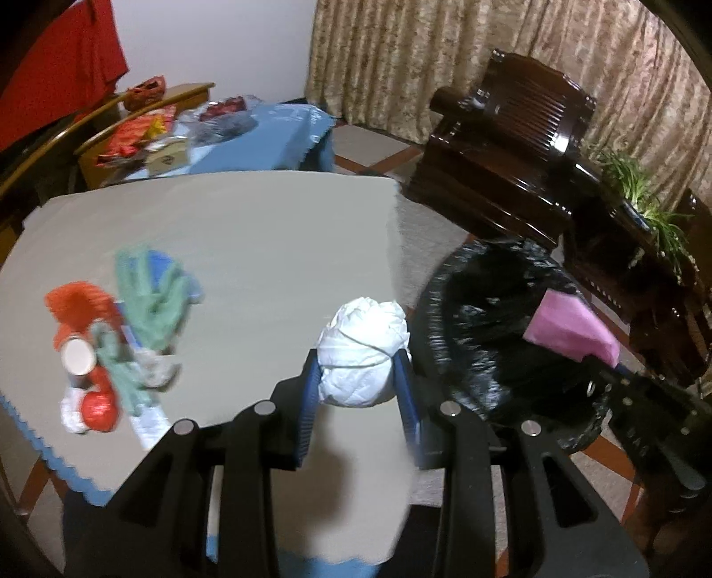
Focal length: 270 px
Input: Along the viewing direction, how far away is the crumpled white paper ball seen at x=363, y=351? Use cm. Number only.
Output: 11.1
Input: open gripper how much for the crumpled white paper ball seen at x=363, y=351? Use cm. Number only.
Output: 3.3
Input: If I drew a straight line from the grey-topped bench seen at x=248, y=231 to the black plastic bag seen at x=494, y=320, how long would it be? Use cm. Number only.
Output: 45.1
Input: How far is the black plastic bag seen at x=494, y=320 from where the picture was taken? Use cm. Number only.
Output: 45.3
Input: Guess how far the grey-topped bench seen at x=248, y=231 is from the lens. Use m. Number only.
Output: 0.406
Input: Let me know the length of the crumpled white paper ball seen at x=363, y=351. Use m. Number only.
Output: 0.051
